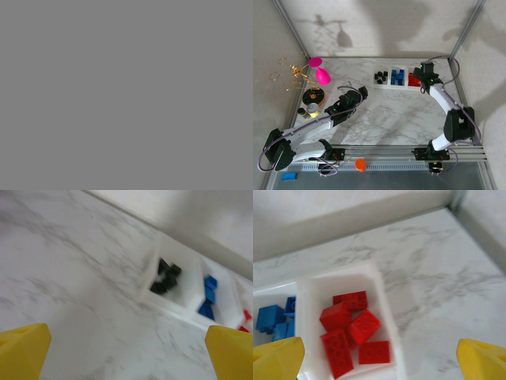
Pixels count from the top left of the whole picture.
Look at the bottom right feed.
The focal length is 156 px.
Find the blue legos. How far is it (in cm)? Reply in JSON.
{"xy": [270, 318], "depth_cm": 26.5}
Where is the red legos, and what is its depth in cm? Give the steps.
Position in the image: (351, 324)
Opposite edges: (351, 338), (374, 316)
Apparent span = √((374 − 351)² + (338 − 316)²) = 32 px
Physical span ≈ 4.8 cm
Depth = focal length × physical span / apparent span = 156 × 4.8 / 32 = 23.4 cm
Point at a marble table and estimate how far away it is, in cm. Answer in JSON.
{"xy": [442, 288], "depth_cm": 30.8}
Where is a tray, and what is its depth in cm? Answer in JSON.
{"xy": [385, 305], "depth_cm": 21.8}
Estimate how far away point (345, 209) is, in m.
0.363
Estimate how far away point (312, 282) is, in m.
0.247
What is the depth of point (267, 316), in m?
0.267
